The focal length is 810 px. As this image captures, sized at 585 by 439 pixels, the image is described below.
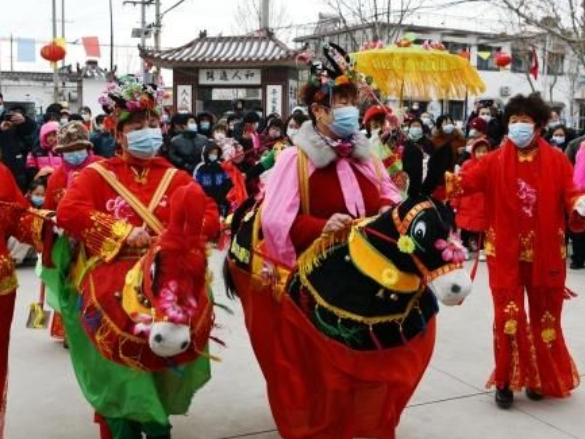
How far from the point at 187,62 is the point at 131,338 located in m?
14.6

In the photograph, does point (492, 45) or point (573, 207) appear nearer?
point (573, 207)

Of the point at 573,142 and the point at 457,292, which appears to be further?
the point at 573,142

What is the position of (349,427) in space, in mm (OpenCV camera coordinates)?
(244, 895, 3462)

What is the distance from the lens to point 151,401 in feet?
11.2

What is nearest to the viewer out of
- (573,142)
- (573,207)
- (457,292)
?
(457,292)

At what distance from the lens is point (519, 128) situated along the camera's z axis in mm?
4553

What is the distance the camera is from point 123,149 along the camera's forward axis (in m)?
3.76

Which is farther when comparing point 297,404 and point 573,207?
point 573,207

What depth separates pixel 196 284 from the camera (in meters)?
3.18

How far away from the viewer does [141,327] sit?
3.04m

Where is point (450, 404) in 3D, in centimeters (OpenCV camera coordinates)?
(92, 108, 471)

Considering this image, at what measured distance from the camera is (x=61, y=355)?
576 centimetres

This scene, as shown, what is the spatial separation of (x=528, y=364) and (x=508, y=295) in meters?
0.46

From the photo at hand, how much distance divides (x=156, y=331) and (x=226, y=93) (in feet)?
48.6

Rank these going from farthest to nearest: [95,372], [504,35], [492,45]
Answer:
[492,45] → [504,35] → [95,372]

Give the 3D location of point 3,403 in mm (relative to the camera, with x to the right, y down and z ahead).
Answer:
(-1350, 858, 3780)

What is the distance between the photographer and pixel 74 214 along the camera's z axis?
3.50m

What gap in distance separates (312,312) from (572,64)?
28846 millimetres

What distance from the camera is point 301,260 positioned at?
3478 mm

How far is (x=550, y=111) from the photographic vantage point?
4.71 m

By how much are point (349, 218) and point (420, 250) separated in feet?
1.35

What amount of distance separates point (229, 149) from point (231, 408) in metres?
2.17
